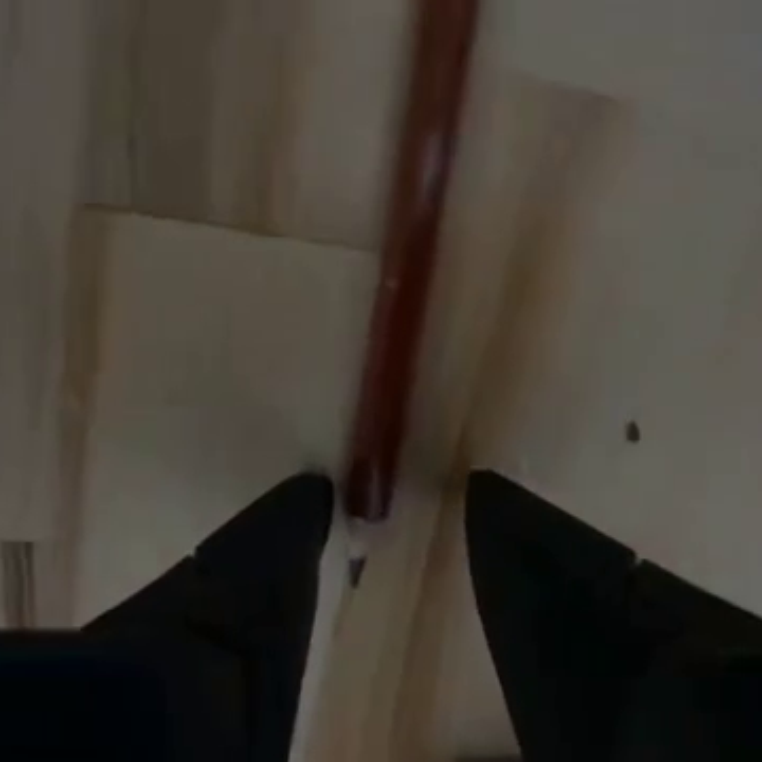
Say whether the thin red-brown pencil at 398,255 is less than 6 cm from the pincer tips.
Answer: Yes
